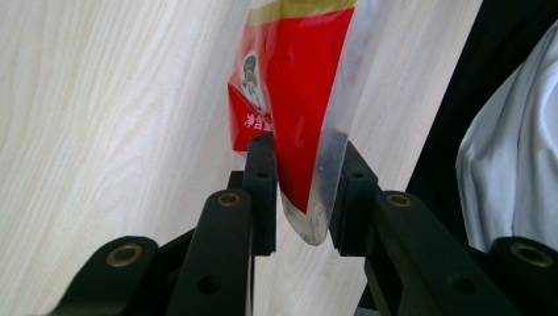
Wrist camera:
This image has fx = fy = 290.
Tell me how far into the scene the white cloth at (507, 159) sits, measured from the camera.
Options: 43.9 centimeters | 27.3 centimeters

27.3 centimeters

